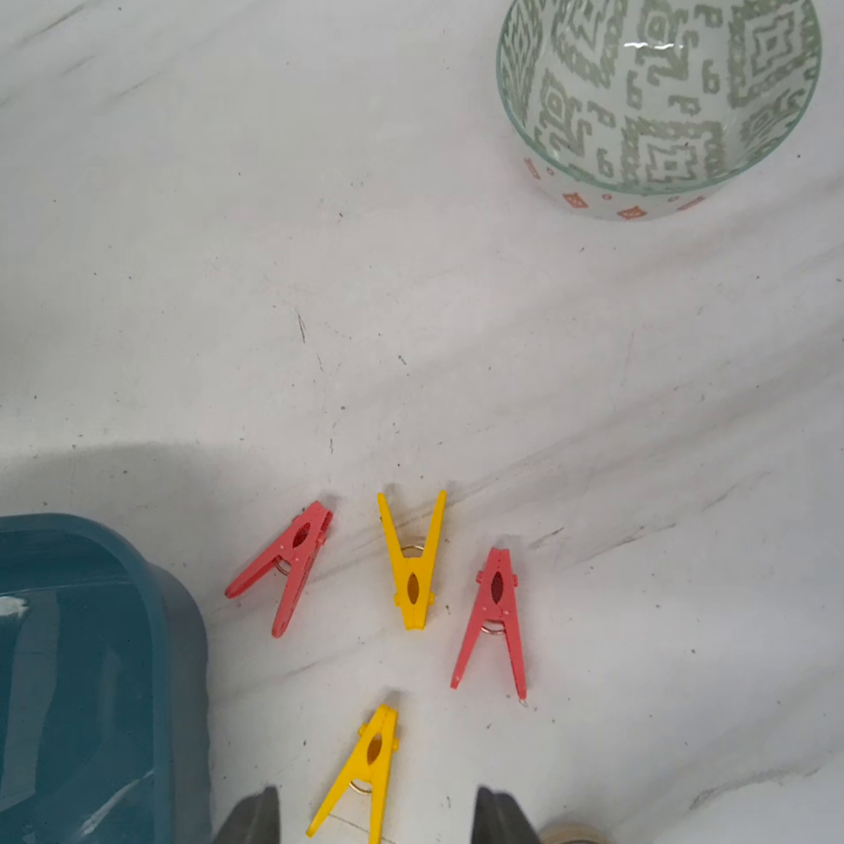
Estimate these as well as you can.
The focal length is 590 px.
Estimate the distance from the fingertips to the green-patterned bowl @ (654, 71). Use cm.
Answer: 31.8 cm
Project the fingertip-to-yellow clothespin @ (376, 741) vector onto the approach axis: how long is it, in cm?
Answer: 10.8 cm
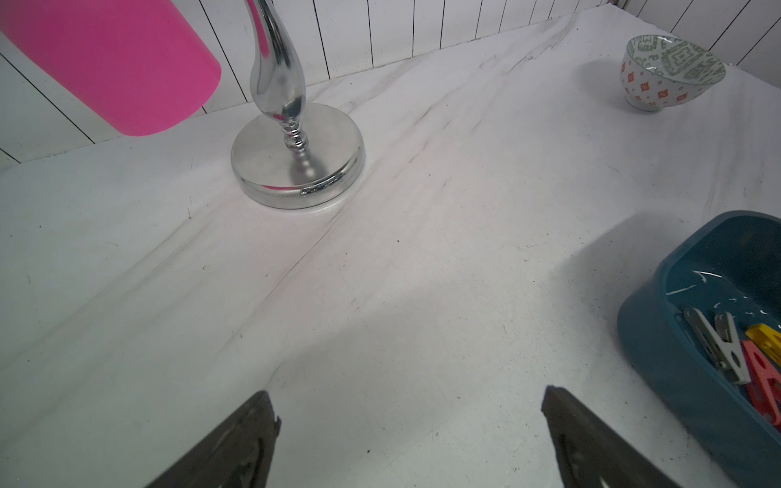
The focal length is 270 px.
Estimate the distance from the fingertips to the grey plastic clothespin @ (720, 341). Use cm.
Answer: 29.3 cm
